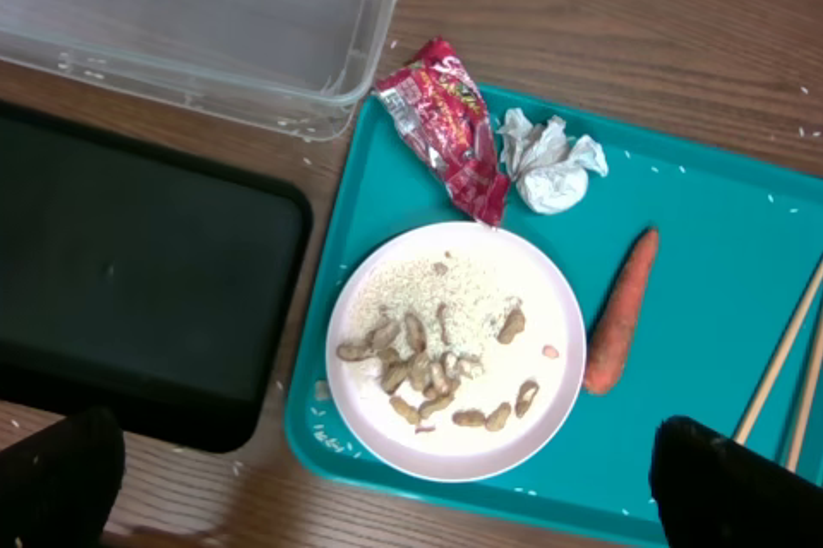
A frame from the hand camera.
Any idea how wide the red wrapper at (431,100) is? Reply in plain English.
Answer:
Width-wise, the red wrapper at (431,100) comes in at 5.5 centimeters.
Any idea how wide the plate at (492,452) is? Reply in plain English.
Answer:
Width-wise, the plate at (492,452) comes in at 18.6 centimeters.
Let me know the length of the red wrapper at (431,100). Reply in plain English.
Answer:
The object referred to as the red wrapper at (431,100) is roughly 12.0 centimeters long.
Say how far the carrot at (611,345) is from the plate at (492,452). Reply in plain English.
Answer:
Measured in 3D, the distance from the carrot at (611,345) to the plate at (492,452) is 11.6 centimeters.
